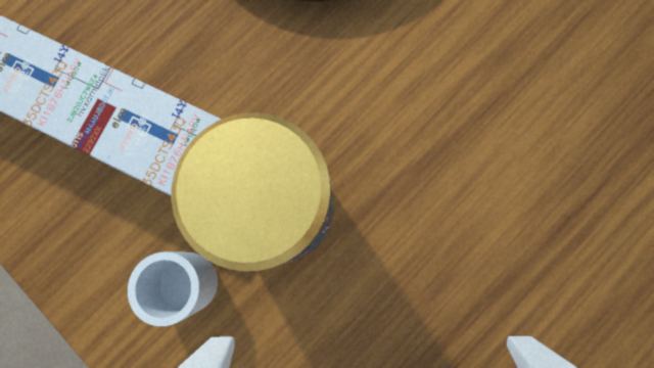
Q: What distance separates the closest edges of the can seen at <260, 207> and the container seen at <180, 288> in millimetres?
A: 24 mm.
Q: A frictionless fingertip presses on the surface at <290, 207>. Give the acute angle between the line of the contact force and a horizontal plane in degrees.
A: 90°.
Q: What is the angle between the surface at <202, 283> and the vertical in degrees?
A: 1°.
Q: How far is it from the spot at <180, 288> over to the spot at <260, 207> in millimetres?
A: 133 mm.
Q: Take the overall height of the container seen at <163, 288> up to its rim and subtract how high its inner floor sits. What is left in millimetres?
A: 33 mm.
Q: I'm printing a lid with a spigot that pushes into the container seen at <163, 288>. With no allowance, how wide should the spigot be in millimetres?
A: 34 mm.
